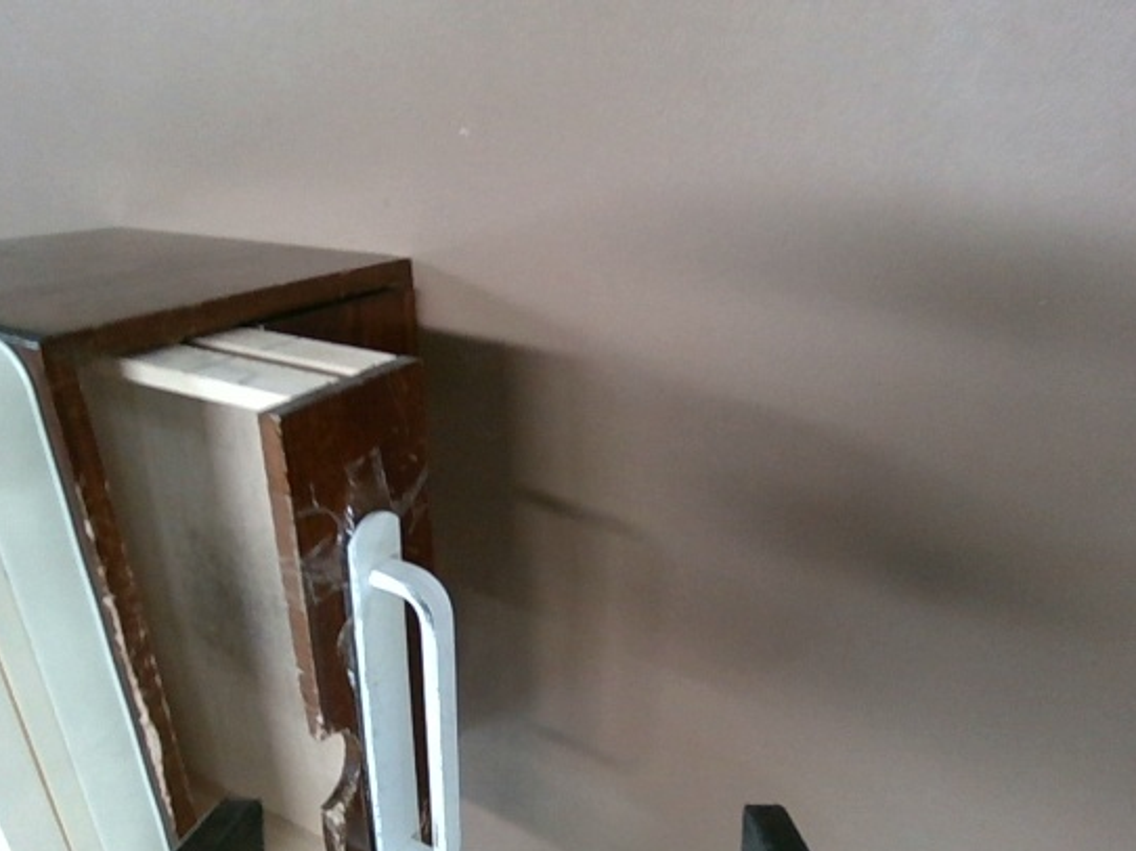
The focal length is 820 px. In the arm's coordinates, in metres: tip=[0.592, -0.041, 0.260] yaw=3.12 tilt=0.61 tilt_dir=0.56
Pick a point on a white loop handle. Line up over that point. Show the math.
White loop handle: pixel (403, 724)
Going straight down, the gripper lands at: (823, 390)
Error right in the picture ≈ -0.127 m
Error up in the picture ≈ -0.129 m
Picture right, in the arm's axes = (cos(yaw), sin(yaw)) = (cos(3.12), sin(3.12)) = (-1.000, 0.022)
Picture up, in the arm's axes = (-sin(yaw), cos(yaw)) = (-0.022, -1.000)
Move = error right × picture right + error up × picture up = -0.127 × (-1.000, 0.022) + (-0.129) × (-0.022, -1.000) = (0.130, 0.126) m
Target = tip + move = (0.592, -0.041) + (0.130, 0.126) = (0.722, 0.085) m
Distance to move = √(0.130² + 0.126²) = 0.181 m
Lined up to begin with (within 0.02 m)? 0.181 ≥ 0.02, so no
